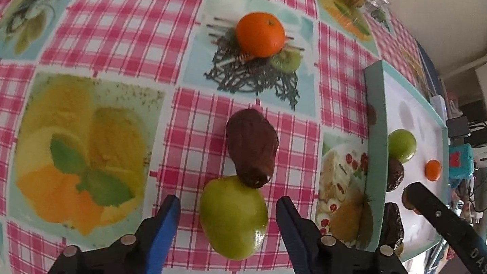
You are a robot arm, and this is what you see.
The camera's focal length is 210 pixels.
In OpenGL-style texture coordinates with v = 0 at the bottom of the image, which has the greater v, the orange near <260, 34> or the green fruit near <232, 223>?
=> the orange
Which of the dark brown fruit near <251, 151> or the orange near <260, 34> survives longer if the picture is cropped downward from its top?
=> the dark brown fruit
